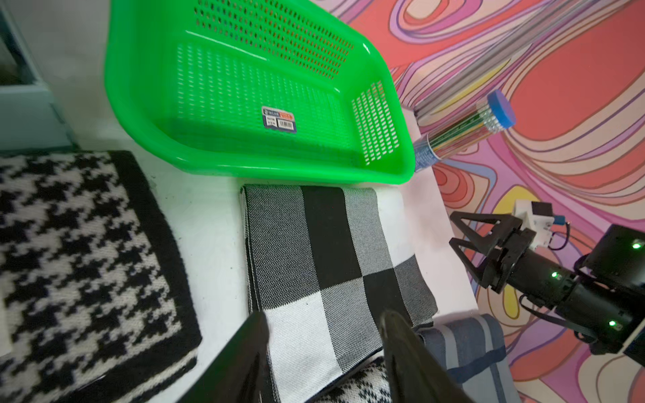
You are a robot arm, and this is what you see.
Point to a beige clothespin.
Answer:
No beige clothespin in view
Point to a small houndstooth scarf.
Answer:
column 80, row 250
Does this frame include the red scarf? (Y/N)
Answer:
N
